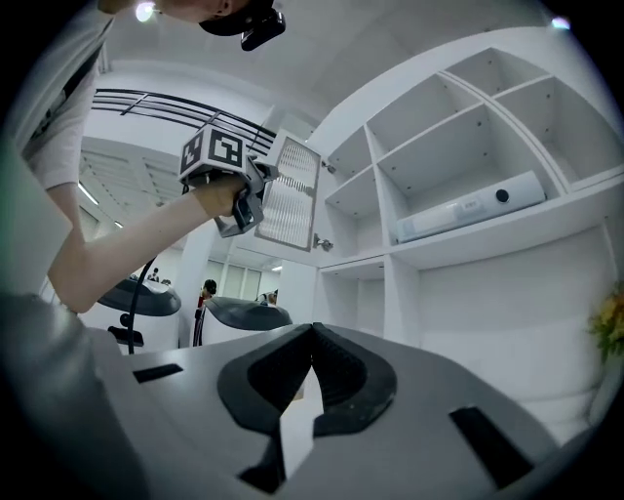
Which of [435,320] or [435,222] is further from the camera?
[435,320]

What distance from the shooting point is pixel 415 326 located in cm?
36.1

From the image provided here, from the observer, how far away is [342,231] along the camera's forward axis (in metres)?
0.67

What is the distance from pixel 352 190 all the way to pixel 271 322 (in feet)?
2.50

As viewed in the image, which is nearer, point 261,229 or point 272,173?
point 272,173

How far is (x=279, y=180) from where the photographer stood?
0.54 metres

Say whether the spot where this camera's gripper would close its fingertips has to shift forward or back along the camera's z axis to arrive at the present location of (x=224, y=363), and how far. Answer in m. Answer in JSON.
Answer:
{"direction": "back", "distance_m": 0.056}

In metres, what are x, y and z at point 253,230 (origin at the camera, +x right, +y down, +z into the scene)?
(-0.186, -0.065, 0.442)

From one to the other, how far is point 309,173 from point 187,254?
1375 millimetres

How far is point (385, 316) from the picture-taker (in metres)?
0.29

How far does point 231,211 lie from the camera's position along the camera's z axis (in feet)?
0.73

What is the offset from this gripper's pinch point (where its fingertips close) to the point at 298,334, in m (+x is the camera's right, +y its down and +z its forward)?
(-0.002, 0.001, -0.017)

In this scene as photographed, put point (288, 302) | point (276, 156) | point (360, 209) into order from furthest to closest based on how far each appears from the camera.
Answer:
point (288, 302) → point (360, 209) → point (276, 156)

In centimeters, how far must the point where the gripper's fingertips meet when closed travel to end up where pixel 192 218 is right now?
20.6

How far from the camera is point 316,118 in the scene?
9.274 ft

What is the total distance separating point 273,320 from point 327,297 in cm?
40.5

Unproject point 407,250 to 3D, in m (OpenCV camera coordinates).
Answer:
(0.213, -0.003, 0.300)

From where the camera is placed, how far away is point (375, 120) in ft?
1.66

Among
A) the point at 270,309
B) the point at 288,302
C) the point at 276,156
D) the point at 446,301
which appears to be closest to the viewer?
the point at 446,301

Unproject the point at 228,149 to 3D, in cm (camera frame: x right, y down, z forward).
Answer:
(-11.6, -14.1, 16.5)

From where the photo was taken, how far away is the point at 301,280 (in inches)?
43.07

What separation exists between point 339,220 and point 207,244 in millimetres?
1343

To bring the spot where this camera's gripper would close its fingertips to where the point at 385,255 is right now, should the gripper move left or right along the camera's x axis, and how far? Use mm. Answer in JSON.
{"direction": "right", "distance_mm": 184}

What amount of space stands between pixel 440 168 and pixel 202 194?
0.67m

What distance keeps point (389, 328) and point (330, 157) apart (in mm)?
842

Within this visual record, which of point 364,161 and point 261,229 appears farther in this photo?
point 364,161

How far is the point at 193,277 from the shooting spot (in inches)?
46.72
